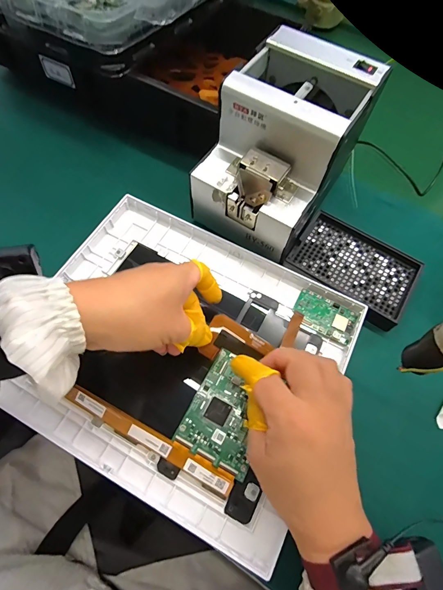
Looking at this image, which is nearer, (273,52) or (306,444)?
(306,444)

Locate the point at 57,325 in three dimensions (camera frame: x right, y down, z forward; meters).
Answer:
(-0.095, 0.018, 0.186)

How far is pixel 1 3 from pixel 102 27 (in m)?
0.15

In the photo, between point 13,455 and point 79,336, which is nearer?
point 79,336

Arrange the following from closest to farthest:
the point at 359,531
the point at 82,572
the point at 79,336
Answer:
1. the point at 79,336
2. the point at 359,531
3. the point at 82,572

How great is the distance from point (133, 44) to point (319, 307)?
37.2cm

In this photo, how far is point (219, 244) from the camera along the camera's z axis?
0.37 metres

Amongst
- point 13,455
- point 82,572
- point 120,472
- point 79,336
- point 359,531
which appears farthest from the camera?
point 13,455

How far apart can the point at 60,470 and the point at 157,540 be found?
0.17 metres

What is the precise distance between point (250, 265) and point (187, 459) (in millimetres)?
205

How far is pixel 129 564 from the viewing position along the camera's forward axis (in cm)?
40.5

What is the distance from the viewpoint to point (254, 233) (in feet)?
1.14

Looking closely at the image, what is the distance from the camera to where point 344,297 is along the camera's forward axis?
33.9cm

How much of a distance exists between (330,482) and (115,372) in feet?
0.83

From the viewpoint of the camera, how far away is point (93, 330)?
201mm

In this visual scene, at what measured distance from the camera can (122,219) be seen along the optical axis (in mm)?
387

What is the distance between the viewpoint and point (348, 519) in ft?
0.72

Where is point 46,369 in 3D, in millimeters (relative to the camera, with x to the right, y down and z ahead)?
(-95, 40, 174)

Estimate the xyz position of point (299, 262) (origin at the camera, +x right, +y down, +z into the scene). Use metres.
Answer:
(0.091, -0.037, 0.370)

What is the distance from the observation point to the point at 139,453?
27.9 centimetres

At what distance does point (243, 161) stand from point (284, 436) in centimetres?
24.6

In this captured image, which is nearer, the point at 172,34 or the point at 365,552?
the point at 365,552

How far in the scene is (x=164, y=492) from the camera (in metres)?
0.27
